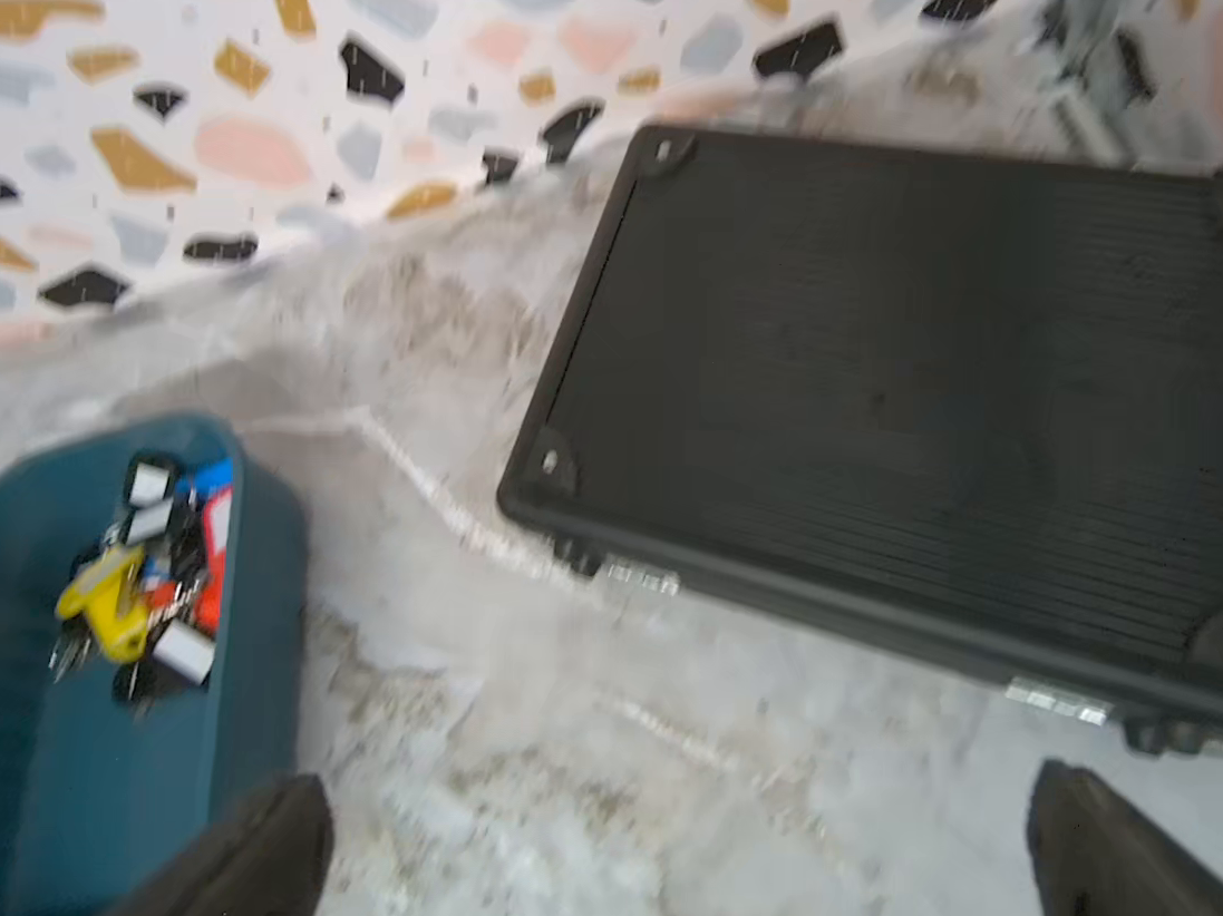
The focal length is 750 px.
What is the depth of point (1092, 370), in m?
0.283
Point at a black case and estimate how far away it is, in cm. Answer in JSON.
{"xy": [925, 392], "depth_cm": 29.3}
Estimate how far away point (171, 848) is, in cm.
34.9
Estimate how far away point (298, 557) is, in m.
0.386
